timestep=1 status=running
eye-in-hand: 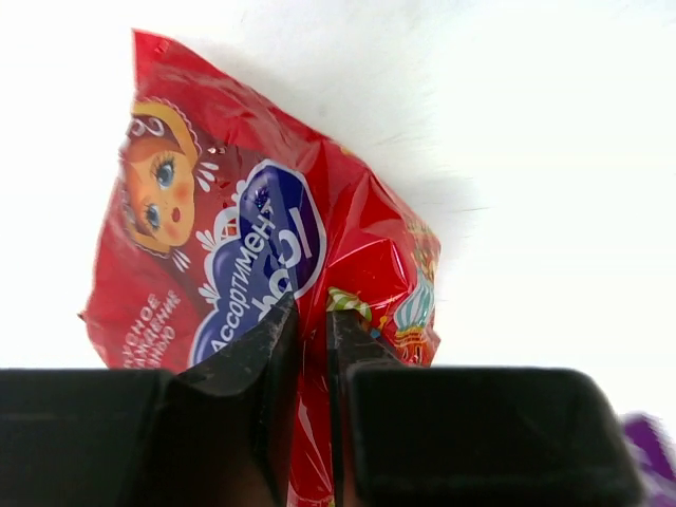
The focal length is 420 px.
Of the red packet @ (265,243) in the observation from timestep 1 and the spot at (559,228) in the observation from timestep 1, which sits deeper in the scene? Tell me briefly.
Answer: Farther: the spot at (559,228) in the observation from timestep 1
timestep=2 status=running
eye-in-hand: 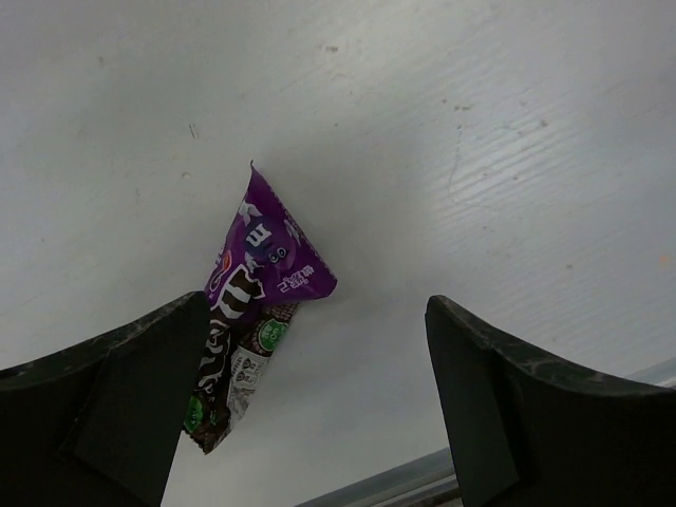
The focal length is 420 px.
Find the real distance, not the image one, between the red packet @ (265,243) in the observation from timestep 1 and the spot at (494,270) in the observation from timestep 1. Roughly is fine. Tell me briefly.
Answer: Approximately 13 centimetres.
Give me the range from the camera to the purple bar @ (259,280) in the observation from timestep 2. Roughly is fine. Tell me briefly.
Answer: 17 centimetres.
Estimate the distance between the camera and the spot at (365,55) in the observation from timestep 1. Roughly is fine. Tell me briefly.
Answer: Depth: 21 centimetres.
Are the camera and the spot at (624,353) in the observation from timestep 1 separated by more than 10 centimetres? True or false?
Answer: true
